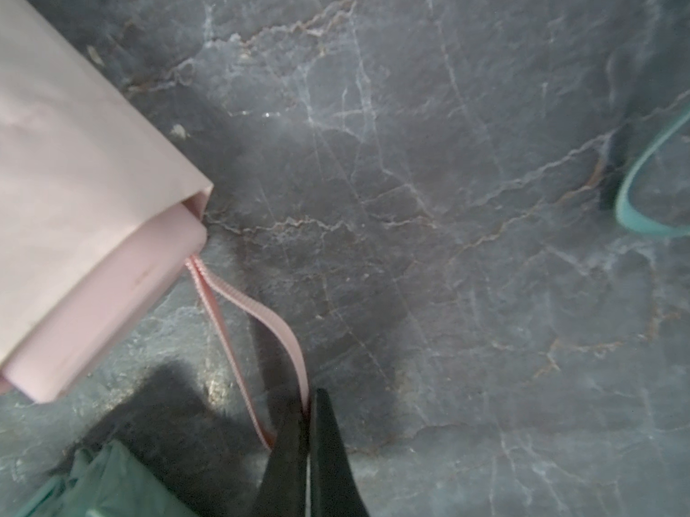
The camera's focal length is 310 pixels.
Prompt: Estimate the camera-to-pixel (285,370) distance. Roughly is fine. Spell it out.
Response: four inches

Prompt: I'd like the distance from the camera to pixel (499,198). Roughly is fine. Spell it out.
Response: four inches

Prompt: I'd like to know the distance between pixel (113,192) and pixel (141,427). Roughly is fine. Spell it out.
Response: three inches

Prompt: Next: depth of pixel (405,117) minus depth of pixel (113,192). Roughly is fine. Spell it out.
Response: one inch

